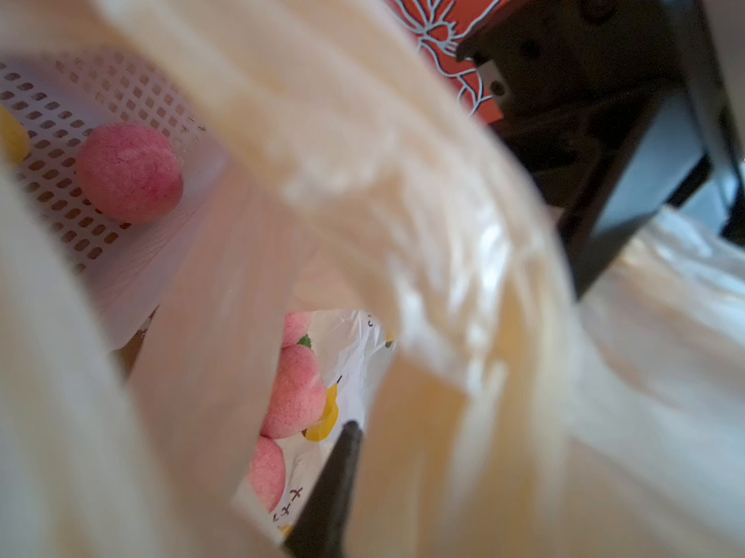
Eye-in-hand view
<question>In this wrist-cam shot, should you move up or down to point straight at the yellow fruit at [12, 140]?</question>
<answer>Up</answer>
<question>What's the left-right and up-down distance between where the gripper is pointing and the white basket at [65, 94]? Roughly is fine.</question>
<answer>Left by 28 centimeters, up by 7 centimeters</answer>
<question>Distance the end effector must still advance to draw level with the yellow fruit at [12, 140]? Roughly is fine.</question>
<answer>About 15 centimeters</answer>
<question>Before grasping the yellow fruit at [12, 140], should you move the gripper right?</question>
<answer>Nope</answer>
<question>The white basket: how far in front of the fingers, along the direction the hand points? Roughly is fine.</question>
<answer>About 24 centimeters</answer>
